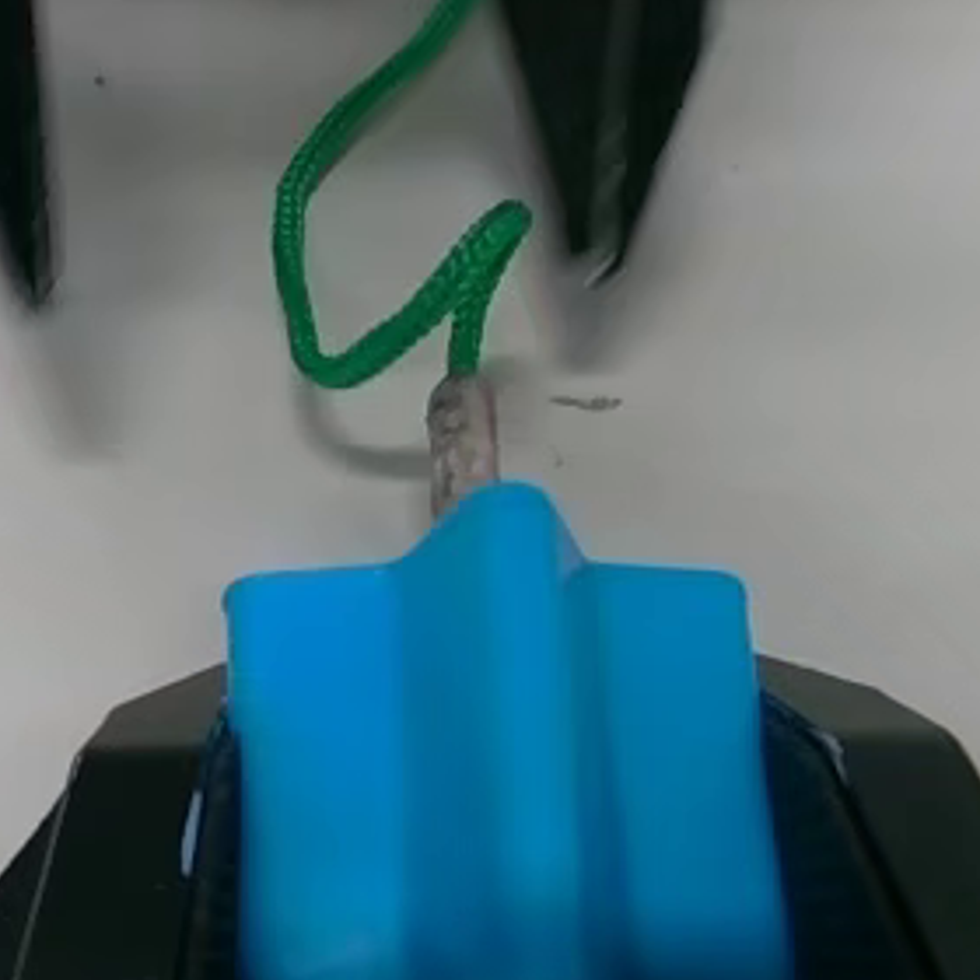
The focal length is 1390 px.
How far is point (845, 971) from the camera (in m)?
0.068
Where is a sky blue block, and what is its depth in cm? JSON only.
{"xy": [495, 789], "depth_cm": 7.0}
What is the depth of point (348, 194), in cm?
11.8
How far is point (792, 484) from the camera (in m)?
0.109
